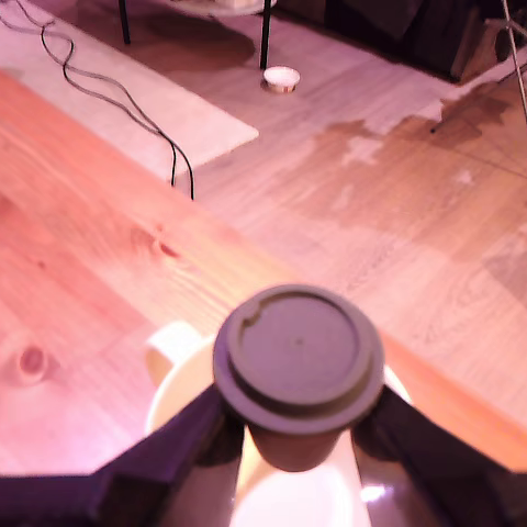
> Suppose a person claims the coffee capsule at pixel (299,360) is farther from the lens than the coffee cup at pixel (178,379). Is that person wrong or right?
Wrong.
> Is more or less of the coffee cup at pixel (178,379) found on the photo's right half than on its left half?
Less.
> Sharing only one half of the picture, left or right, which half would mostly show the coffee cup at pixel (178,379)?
Left.
